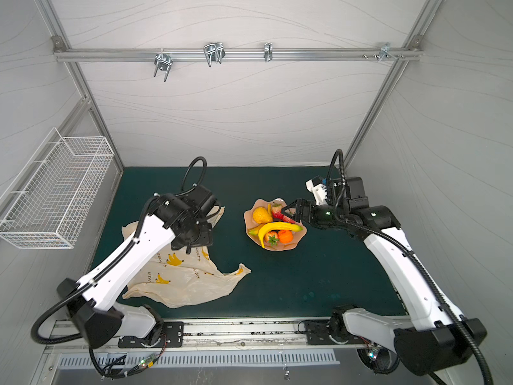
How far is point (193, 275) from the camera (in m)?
0.811
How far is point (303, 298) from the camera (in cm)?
82.9
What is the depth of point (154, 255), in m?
0.475
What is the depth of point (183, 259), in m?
0.864
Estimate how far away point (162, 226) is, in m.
0.460
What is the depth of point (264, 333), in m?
0.768
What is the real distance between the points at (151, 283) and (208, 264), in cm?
20.8
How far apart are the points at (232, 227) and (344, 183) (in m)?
0.495
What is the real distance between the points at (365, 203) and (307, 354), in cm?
50.8
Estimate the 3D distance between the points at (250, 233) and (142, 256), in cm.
53.2
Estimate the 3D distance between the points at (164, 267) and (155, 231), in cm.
41.3
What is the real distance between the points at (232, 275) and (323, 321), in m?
0.331
